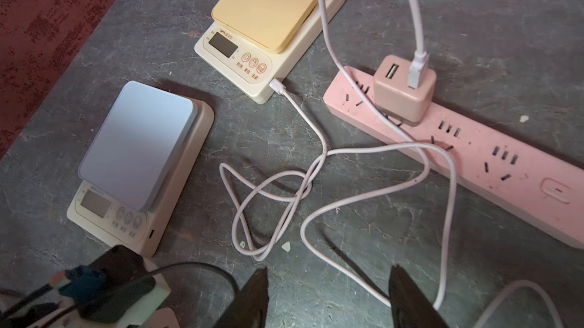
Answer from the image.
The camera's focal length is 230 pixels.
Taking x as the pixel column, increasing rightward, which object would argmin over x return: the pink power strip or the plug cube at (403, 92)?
the plug cube

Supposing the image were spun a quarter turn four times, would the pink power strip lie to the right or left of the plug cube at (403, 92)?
right

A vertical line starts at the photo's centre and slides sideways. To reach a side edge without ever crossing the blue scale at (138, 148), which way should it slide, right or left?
right

